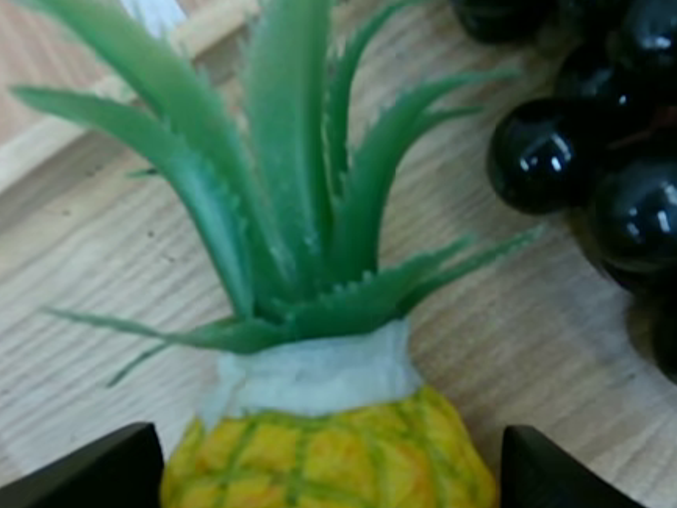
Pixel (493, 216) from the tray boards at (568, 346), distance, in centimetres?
around 3.2 centimetres
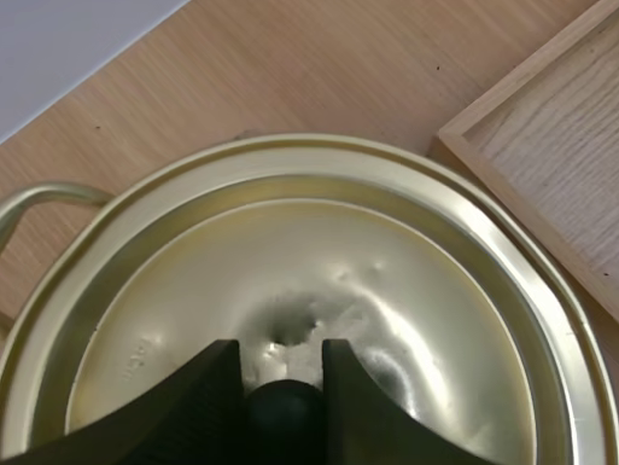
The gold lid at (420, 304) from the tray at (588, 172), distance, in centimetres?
around 12.1 centimetres
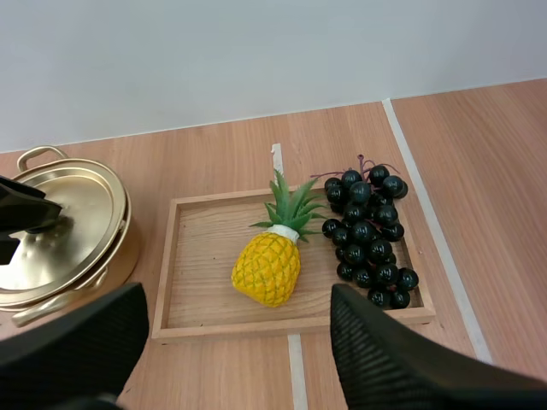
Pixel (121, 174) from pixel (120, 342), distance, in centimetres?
around 41.4 centimetres
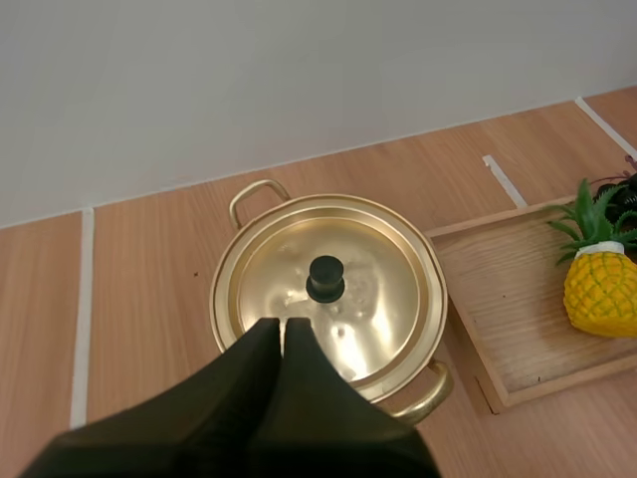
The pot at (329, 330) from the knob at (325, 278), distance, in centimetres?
around 3.6 centimetres
